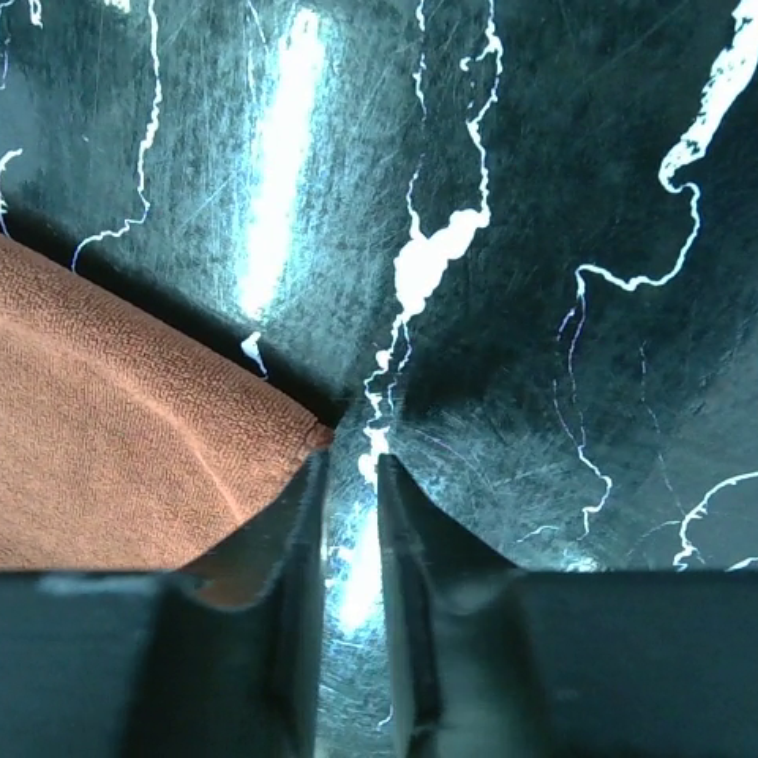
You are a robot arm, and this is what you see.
What lateral offset separates the brown towel @ (38, 425) from the gripper's fingertips? In inches, please. Roughly is fine.
Roughly 4 in to the left for the brown towel @ (38, 425).
How far is the brown towel @ (38, 425) from where the picture was taken? In inches, please. Roughly is fine.
8 in from the camera.
